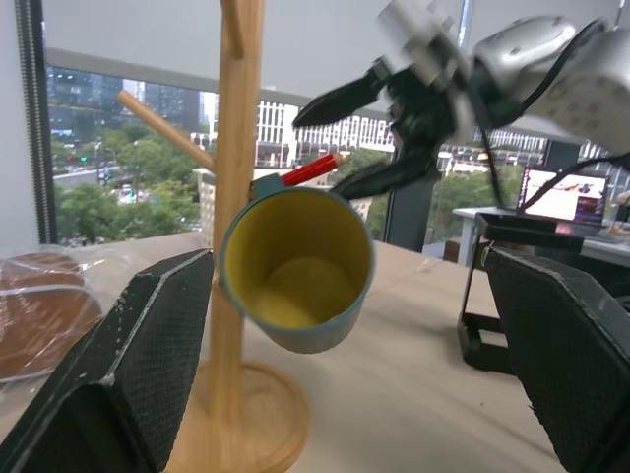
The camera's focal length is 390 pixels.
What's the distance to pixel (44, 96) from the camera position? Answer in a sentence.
Measured from the camera, pixel (44, 96) is 73.0 cm away.
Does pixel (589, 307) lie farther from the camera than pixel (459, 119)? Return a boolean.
False
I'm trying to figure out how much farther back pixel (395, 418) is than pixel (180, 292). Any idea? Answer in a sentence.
Along the optical axis, pixel (395, 418) is offset behind pixel (180, 292) by 22.8 cm.
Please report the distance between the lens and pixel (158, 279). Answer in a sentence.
Measured from the camera, pixel (158, 279) is 7.2 cm away.
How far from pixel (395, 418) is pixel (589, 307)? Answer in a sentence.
Measured point to point, pixel (589, 307) and pixel (395, 418) are 27.6 cm apart.
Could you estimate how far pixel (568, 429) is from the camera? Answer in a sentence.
Relative to the camera, pixel (568, 429) sits at a depth of 6.8 cm.
